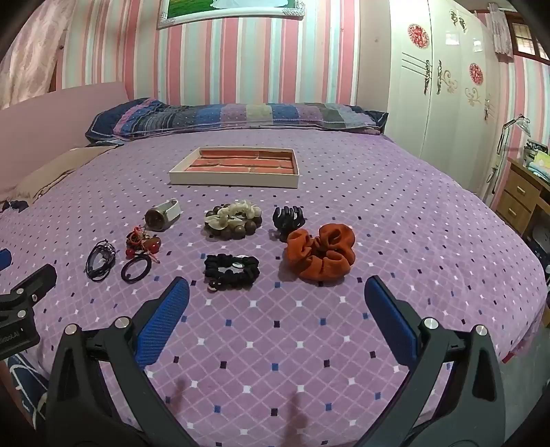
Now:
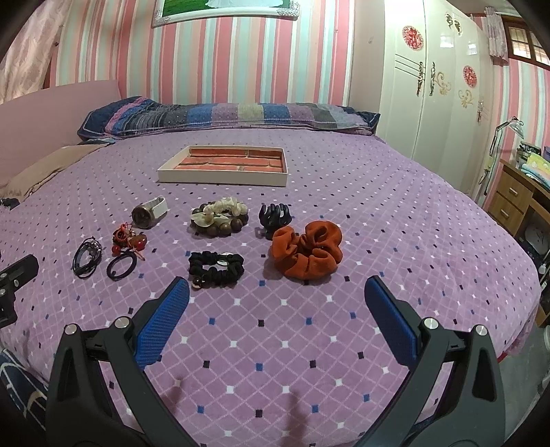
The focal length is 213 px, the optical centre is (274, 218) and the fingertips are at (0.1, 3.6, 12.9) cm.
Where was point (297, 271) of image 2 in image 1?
[312, 273]
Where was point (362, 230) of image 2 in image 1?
[374, 231]
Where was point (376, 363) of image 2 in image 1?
[388, 363]
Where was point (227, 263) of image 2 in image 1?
[242, 266]
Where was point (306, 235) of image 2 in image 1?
[319, 238]
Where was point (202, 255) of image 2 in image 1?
[218, 258]
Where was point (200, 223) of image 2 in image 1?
[214, 226]
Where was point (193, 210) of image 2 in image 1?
[206, 213]
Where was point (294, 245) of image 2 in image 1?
[308, 248]
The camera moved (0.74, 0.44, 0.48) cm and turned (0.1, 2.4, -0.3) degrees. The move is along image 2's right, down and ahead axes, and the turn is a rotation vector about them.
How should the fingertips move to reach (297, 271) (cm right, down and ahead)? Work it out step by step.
Same point in image 1: (312, 273)
Lens distortion: small
Corrected for the turn = (312, 273) rotated by (-0.1, -2.4, 0.3) degrees = (303, 273)
Disparity in x = 303 - 297 = 6 px, too small to triangulate
Depth: about 24.6 cm
Right of the camera: about 2.8 cm
Down from the camera: about 6.3 cm
From the fingertips = (right, down, depth) - fingertips = (2.8, 6.3, 24.6) - (0.1, 3.6, 12.9) = (2.7, 2.7, 11.7) cm
Between the fingers? no
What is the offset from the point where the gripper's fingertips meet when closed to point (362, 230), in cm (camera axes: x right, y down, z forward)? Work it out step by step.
Same point in image 1: (374, 231)
Lens distortion: small
Corrected for the turn = (374, 231) rotated by (-0.1, -2.4, 0.3) degrees = (363, 232)
Disparity in y = 232 - 230 = 2 px, too small to triangulate
Depth: about 34.6 cm
Right of the camera: about 15.4 cm
Down from the camera: about 2.0 cm
From the fingertips = (right, down, depth) - fingertips = (15.4, 2.0, 34.6) - (0.1, 3.6, 12.9) = (15.3, -1.6, 21.7) cm
Between the fingers? no
